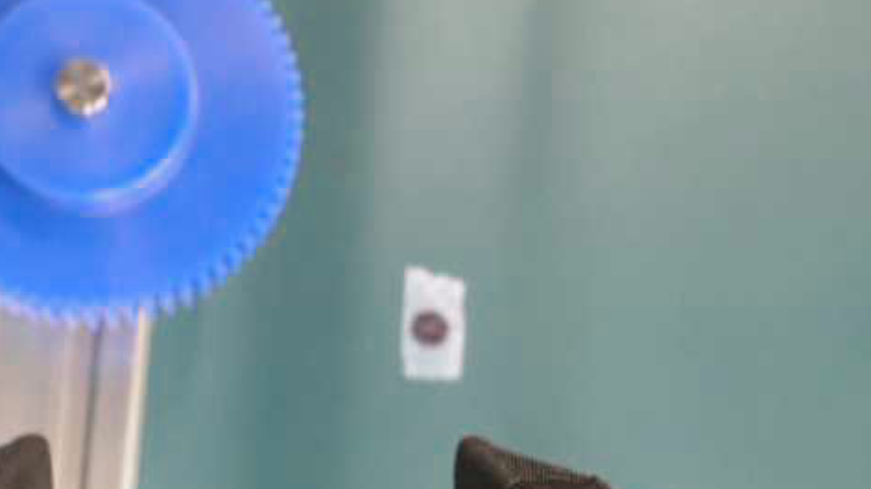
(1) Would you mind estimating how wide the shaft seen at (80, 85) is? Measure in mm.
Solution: 12 millimeters
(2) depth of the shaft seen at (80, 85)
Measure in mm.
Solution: 254 millimeters
